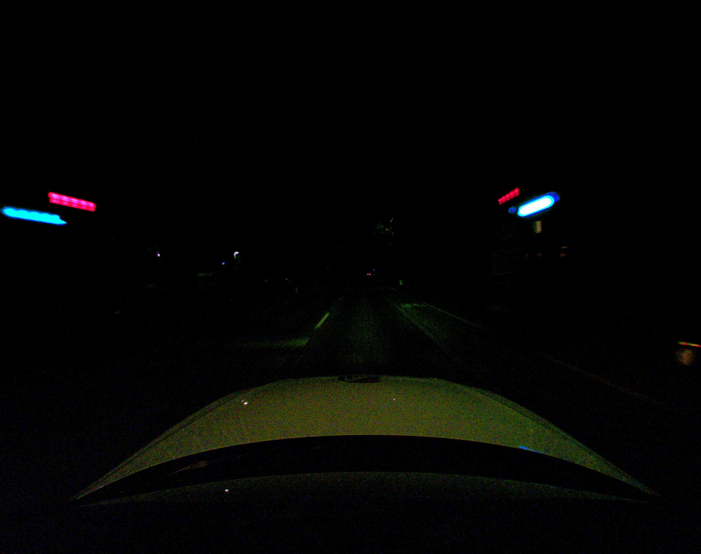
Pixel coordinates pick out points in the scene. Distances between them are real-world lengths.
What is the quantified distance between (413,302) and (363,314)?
3393 millimetres

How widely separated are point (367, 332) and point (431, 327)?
65.9 inches

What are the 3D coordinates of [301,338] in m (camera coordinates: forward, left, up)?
(6.33, 1.29, -1.50)

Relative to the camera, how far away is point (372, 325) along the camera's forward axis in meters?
7.85

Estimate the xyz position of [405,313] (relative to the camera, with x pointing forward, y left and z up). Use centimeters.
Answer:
(947, -180, -135)

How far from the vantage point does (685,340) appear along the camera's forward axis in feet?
13.9

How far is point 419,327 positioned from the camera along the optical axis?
7.19 metres

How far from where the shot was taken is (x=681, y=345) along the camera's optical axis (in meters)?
3.97

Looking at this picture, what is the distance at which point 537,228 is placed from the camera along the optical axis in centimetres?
2715

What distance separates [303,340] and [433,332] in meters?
3.09

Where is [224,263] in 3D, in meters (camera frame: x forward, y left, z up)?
(48.63, 24.26, 2.29)

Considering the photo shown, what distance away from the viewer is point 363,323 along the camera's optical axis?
27.1 feet

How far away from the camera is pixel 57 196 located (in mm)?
4381

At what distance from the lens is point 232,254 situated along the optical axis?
2079 inches

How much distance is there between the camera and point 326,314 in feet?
33.3
